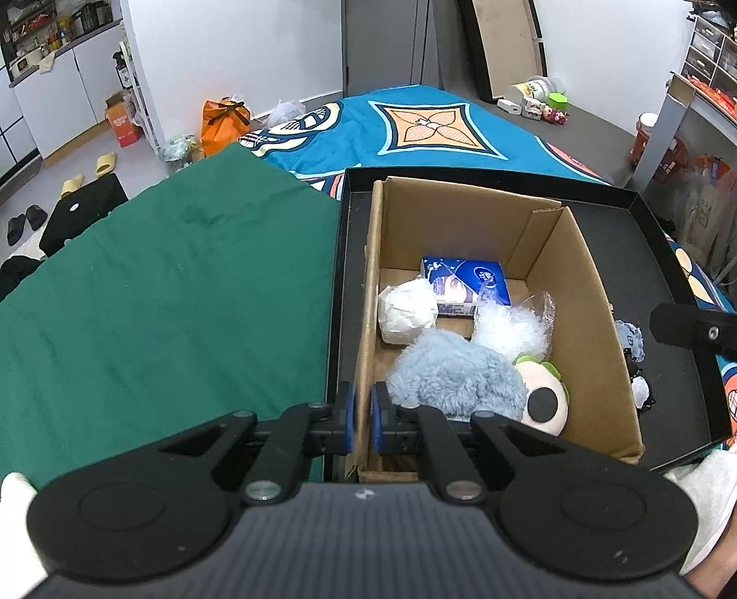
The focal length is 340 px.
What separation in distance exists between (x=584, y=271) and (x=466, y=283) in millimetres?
94

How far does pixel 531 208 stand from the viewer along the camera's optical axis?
0.764 feet

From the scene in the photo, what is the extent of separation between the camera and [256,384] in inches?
10.01

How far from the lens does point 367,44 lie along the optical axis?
1174 millimetres

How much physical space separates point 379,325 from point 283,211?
7.83 inches

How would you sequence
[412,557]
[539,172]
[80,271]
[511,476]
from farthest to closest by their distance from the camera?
[539,172] → [80,271] → [511,476] → [412,557]

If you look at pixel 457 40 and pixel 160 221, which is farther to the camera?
pixel 457 40

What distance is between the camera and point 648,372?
241mm

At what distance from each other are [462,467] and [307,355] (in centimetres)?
21.3

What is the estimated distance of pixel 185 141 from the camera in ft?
3.408

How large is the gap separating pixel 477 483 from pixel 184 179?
1.651ft

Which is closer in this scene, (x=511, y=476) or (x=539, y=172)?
(x=511, y=476)

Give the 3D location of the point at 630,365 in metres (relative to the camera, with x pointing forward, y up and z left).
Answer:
(0.224, -0.049, -0.228)

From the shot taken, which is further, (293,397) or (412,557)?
(293,397)

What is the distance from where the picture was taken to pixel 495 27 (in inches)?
22.32

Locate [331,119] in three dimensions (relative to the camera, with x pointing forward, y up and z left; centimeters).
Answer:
(48.7, 30.1, 4.9)

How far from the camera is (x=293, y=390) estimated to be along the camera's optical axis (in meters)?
0.252

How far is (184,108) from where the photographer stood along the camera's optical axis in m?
1.026

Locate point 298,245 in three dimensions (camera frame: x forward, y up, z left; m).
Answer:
(0.338, 0.063, 0.065)

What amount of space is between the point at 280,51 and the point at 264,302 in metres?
1.367

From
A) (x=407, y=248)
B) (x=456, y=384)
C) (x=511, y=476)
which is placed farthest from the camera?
(x=407, y=248)

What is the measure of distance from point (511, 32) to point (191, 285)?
922 mm

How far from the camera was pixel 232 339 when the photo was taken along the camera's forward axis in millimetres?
278
